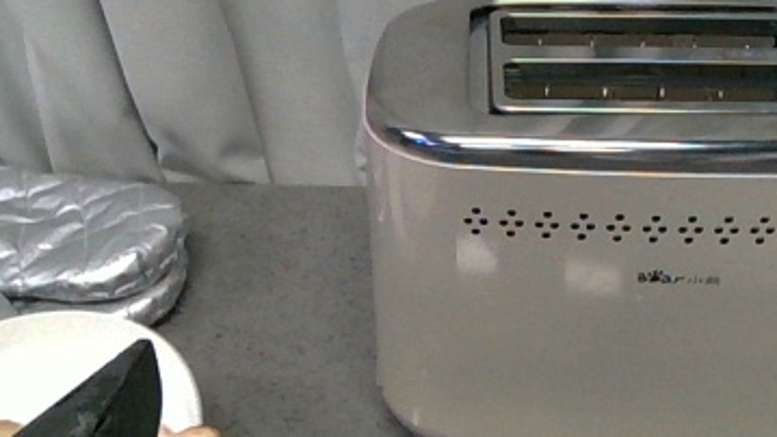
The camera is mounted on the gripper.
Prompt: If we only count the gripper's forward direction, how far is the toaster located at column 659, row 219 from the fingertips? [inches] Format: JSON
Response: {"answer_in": 7.6}

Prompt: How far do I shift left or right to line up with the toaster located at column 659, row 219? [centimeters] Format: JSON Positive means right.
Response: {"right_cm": 7.7}

